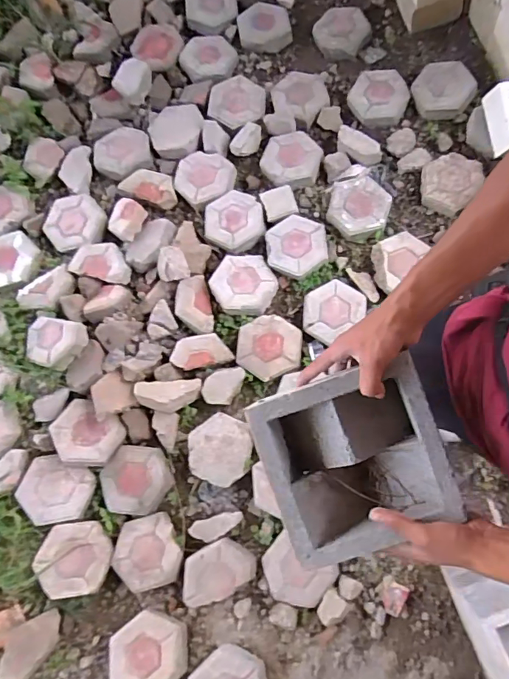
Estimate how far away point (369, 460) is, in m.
0.501
